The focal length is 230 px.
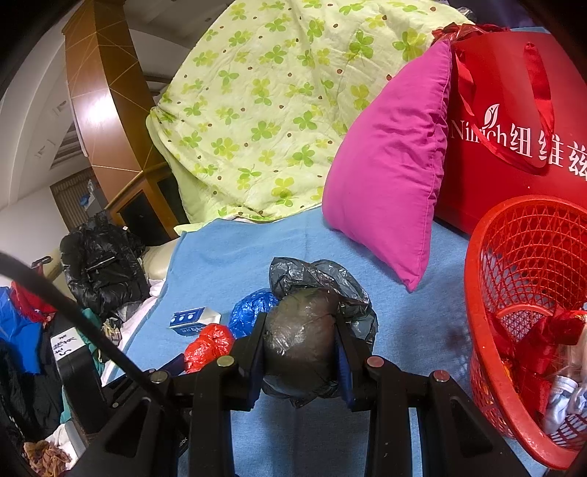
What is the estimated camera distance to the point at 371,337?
12.9 cm

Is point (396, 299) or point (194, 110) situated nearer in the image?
point (396, 299)

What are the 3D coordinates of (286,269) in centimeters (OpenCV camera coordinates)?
(-0.7, 0.7, 14.4)

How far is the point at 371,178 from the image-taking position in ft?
0.997

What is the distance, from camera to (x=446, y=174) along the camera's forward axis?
12.27 inches

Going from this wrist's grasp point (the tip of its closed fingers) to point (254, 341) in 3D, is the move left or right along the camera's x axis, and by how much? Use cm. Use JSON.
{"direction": "left", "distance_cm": 2.0}

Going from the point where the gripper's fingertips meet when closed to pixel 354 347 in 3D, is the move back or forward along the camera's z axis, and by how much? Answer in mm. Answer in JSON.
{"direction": "back", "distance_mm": 42}

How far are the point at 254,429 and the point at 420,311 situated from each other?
252mm

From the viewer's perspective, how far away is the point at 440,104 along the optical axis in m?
0.205

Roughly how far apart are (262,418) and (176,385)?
20.4 cm

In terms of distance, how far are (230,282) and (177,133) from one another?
90.3 cm

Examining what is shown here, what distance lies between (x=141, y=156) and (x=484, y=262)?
4.182 feet

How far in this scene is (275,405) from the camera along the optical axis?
225 mm

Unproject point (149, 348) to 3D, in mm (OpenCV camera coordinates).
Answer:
(-355, 215, 425)

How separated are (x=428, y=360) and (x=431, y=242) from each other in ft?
0.755

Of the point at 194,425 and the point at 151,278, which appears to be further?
the point at 151,278

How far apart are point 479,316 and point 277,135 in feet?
3.255

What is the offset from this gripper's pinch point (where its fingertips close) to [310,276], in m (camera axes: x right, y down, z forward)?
(0.007, -0.025, 0.010)

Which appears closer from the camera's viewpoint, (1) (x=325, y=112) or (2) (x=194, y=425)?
(2) (x=194, y=425)

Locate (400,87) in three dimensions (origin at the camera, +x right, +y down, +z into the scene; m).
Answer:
(0.160, -0.265, 0.247)

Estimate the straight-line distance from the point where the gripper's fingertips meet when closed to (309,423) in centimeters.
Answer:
15.3

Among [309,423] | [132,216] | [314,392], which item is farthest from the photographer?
[132,216]

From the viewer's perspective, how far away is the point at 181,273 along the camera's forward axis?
2.227 feet

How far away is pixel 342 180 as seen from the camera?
0.384 metres

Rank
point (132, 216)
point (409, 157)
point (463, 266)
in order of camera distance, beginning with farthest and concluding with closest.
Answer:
point (132, 216)
point (463, 266)
point (409, 157)

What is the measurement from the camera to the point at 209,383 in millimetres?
63

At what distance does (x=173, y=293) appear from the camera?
0.620m
